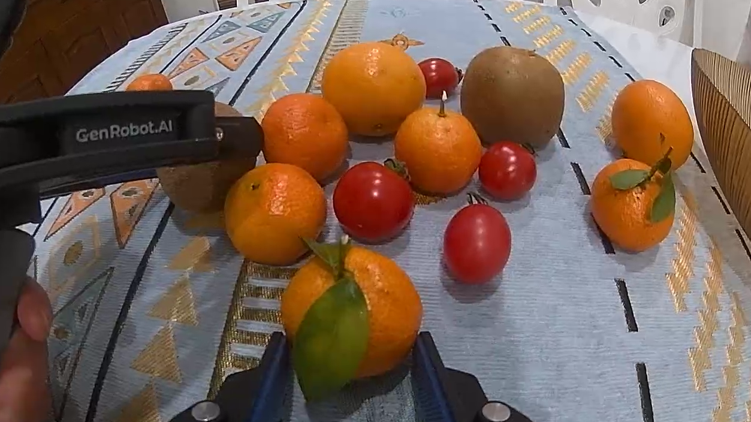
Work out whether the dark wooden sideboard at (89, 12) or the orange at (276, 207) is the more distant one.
dark wooden sideboard

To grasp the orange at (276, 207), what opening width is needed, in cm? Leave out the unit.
4.2

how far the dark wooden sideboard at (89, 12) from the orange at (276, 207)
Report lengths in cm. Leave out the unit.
154.8

